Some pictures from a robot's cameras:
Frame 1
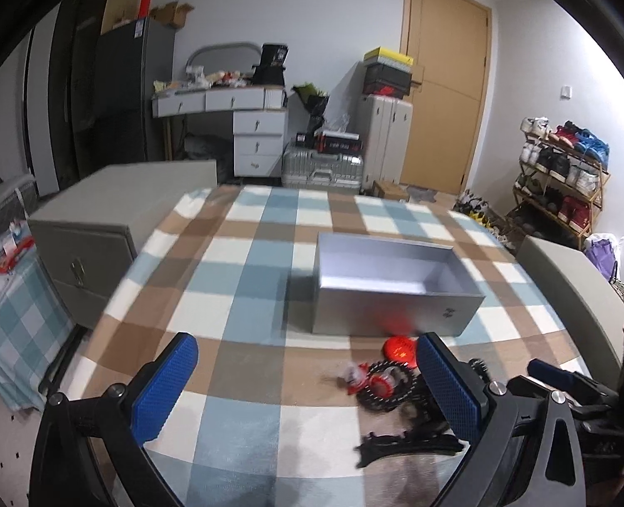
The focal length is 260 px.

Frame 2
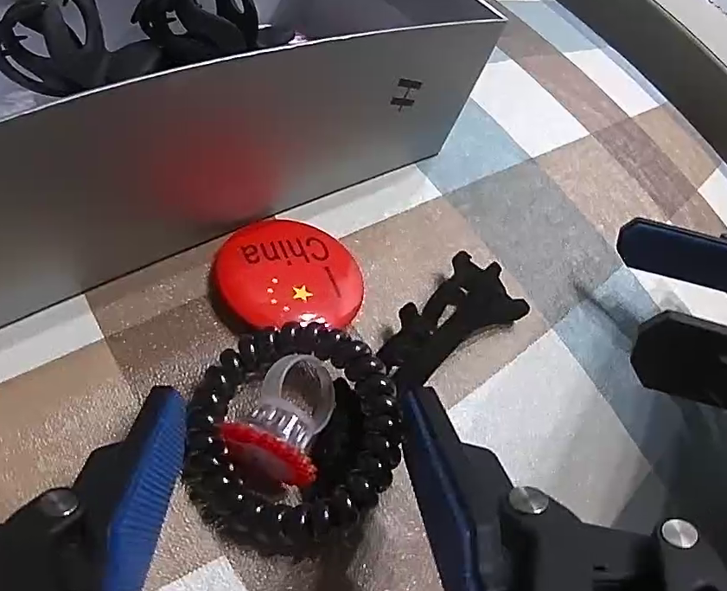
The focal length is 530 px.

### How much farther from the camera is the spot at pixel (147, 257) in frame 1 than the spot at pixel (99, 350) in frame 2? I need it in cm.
19.4 cm

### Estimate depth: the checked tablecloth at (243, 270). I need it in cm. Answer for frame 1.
roughly 32.2 cm

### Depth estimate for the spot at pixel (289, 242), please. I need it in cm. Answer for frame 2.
roughly 15.2 cm

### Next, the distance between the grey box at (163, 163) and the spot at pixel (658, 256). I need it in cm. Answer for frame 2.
roughly 16.6 cm

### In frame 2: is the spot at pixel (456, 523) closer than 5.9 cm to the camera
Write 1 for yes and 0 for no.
0

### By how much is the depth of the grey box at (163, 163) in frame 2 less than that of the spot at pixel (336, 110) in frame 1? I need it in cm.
172.7 cm

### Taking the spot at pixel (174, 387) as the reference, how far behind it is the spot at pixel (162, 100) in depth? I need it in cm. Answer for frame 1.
roughly 123.5 cm

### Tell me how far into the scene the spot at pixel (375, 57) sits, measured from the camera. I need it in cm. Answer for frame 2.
roughly 12.8 cm

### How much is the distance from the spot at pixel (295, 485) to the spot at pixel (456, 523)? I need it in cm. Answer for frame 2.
roughly 4.4 cm

